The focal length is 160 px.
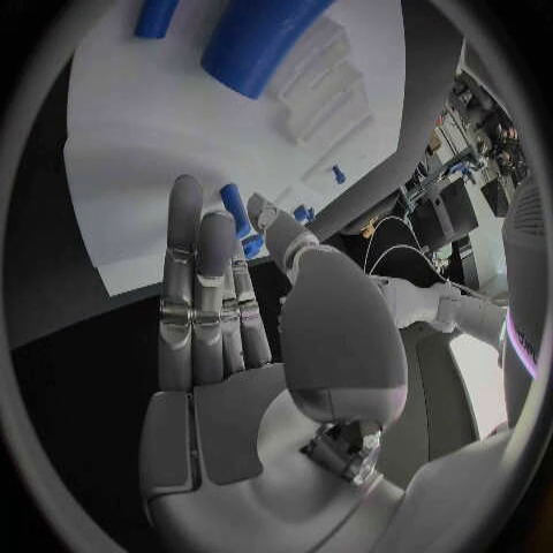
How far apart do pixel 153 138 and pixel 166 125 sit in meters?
0.010

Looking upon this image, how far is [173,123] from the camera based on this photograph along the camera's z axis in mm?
64

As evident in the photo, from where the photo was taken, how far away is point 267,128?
101mm

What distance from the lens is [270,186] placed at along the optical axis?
0.560 feet

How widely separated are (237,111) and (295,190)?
13.8 cm

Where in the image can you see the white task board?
(137, 163)

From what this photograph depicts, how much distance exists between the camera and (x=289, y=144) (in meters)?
0.125

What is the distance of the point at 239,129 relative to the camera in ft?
0.298

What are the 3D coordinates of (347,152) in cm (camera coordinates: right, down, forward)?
(9.8, -12.8, 16.3)

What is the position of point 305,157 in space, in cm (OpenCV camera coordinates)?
(3.8, -10.5, 15.0)

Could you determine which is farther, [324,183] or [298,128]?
[324,183]

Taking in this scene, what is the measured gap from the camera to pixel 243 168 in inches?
5.04

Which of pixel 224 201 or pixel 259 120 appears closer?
pixel 259 120

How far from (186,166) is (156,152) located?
0.086 ft

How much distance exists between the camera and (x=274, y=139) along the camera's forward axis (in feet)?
0.374

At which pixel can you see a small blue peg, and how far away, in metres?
(234,206), 0.120 metres

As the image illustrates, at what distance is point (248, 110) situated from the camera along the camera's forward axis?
80 mm

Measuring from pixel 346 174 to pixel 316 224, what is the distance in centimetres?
21.1

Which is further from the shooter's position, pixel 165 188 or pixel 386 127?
pixel 386 127
